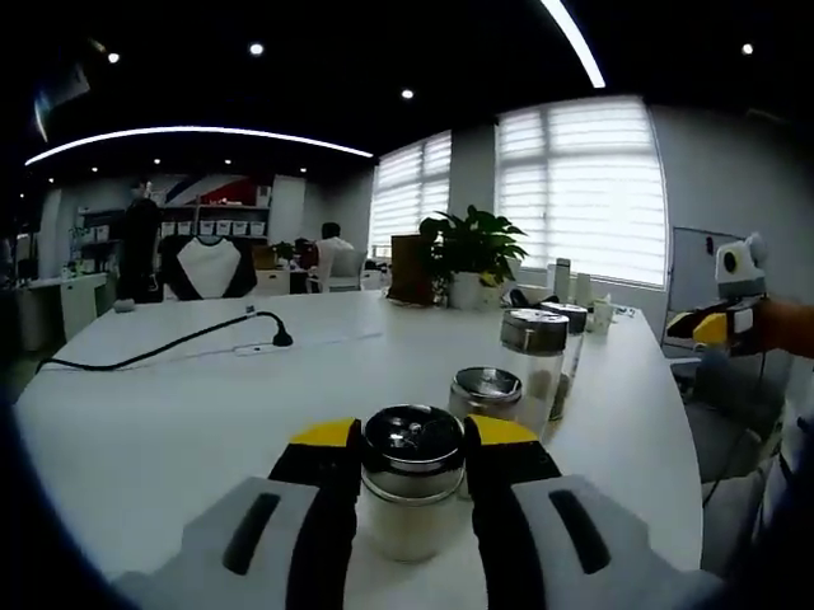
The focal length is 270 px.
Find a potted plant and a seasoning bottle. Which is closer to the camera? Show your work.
Potted plant: pixel (467, 261), depth ≈ 88.5 cm
Seasoning bottle: pixel (532, 333), depth ≈ 17.0 cm
Depths: 17.0 < 88.5
Closer: seasoning bottle
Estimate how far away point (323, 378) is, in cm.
31.9
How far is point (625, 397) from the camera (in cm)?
27.0
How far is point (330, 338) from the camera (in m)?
0.483
